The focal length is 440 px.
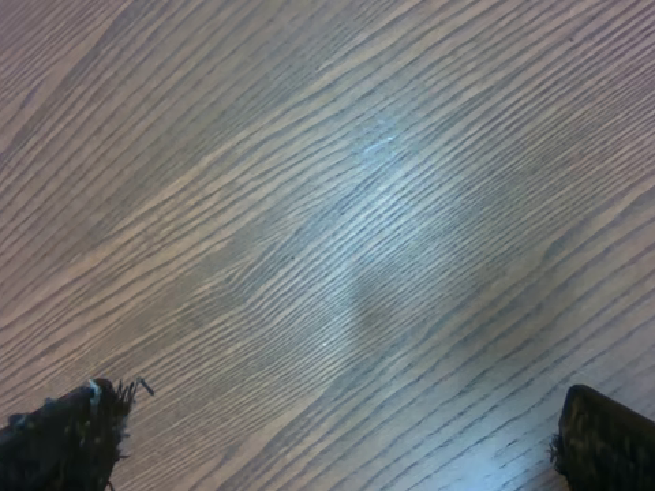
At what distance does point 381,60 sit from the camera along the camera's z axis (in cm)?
26.4

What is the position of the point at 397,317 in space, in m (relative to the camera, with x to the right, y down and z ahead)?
(0.042, 0.042, 0.261)

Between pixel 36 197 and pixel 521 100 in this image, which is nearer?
pixel 521 100

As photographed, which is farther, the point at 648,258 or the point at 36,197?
the point at 36,197

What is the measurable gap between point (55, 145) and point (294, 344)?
0.217 metres

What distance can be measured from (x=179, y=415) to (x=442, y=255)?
0.649 ft

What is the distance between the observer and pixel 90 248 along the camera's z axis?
1.010 ft

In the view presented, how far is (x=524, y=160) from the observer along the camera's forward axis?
24.6 cm

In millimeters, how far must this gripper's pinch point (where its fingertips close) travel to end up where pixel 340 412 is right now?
187

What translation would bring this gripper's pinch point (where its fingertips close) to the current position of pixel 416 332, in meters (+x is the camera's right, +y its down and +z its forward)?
(0.049, 0.017, 0.164)

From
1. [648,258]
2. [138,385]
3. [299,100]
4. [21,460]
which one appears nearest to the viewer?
[21,460]

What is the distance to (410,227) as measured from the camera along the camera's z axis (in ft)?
0.854

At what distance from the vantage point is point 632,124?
23.3 cm

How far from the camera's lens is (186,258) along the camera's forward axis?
11.50 inches

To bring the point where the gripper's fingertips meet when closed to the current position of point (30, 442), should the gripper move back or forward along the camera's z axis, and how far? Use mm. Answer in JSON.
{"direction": "back", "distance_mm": 26}

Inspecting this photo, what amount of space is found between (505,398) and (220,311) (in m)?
0.180

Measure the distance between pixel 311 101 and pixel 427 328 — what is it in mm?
154

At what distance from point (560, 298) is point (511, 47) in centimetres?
14.6

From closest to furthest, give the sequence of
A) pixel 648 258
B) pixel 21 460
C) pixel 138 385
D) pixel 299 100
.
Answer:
pixel 21 460 < pixel 648 258 < pixel 299 100 < pixel 138 385

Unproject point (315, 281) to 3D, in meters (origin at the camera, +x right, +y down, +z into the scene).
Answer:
(-0.007, 0.022, 0.273)

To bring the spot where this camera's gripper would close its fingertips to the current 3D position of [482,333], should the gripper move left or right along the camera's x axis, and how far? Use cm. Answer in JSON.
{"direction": "right", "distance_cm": 8.5}

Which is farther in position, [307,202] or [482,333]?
[307,202]

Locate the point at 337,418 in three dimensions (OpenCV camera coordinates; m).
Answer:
(0.007, 0.105, 0.269)

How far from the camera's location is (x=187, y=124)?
0.959 feet

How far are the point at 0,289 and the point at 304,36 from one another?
277 millimetres

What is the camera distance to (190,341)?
0.955ft

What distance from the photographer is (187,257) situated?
0.957 ft
